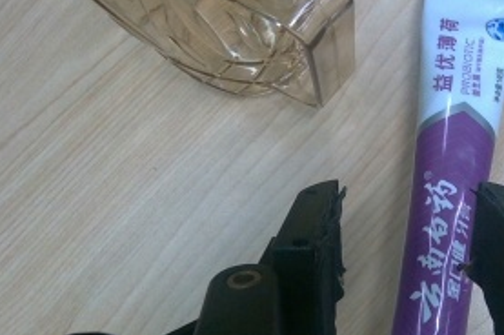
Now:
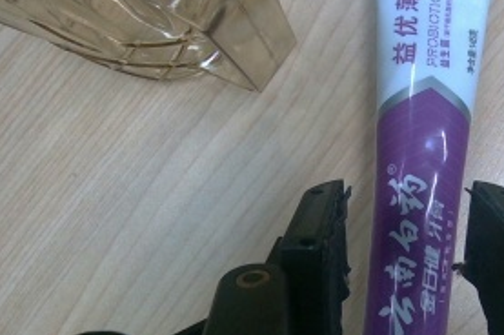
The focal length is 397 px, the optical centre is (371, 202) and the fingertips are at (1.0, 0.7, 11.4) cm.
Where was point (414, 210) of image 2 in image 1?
[445, 209]
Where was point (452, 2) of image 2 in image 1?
[483, 46]
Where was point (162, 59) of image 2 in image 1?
[247, 76]
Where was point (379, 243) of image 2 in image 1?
[413, 236]
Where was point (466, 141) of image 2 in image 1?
[491, 158]
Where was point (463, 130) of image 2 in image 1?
[489, 147]
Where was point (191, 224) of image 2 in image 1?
[248, 217]
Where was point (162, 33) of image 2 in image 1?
[252, 54]
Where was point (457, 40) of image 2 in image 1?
[486, 76]
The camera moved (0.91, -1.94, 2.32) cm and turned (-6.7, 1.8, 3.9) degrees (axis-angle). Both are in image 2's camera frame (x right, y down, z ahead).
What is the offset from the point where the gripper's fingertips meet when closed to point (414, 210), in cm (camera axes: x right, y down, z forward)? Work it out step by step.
In image 1: (445, 209)
Lens distortion: small
With the camera's turn undone = (445, 209) rotated by (6.7, -1.8, -3.9) degrees = (431, 158)
Parallax in y = 158 - 210 = -52 px
Pixels from centre = 158 - 202 = -44 px
Depth = (focal length · move down - pixels from centre · move ahead) / parallax = (397 · (-1.94) - (-44) · 2.32) / (-52) = (-770.18 - (-102.08)) / (-52) = -668.1 / (-52) = 12.8 cm
Right of the camera = (x - centre x) · depth / focal length = (414 - 371) · 12.8 / 397 = 1.4 cm
Down from the camera = (y - centre y) · depth / focal length = (210 - 202) · 12.8 / 397 = 0.3 cm
Offset = (right, down, depth) - fingertips = (1.4, 0.3, 12.8) - (1.0, 0.7, 11.4) = (0.4, -0.4, 1.4) cm
Is that point where the fingertips would close? no
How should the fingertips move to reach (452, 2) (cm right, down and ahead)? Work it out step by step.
In image 1: (483, 46)
Lens distortion: small
With the camera's turn undone = (483, 46) rotated by (6.7, -1.8, -3.9) degrees = (463, -16)
Parallax in y = -16 - 2 = -18 px
Pixels from centre = -16 - 202 = -218 px
Depth = (focal length · move down - pixels from centre · move ahead) / parallax = (397 · (-1.94) - (-218) · 2.32) / (-18) = (-770.18 - (-505.76)) / (-18) = -264.42 / (-18) = 14.7 cm
Right of the camera = (x - centre x) · depth / focal length = (452 - 371) · 14.7 / 397 = 3.0 cm
Down from the camera = (y - centre y) · depth / focal length = (2 - 202) · 14.7 / 397 = -7.4 cm
Offset = (right, down, depth) - fingertips = (3.0, -7.4, 14.7) - (1.0, 0.7, 11.4) = (2.0, -8.1, 3.3) cm
Is that point where the fingertips would close? no
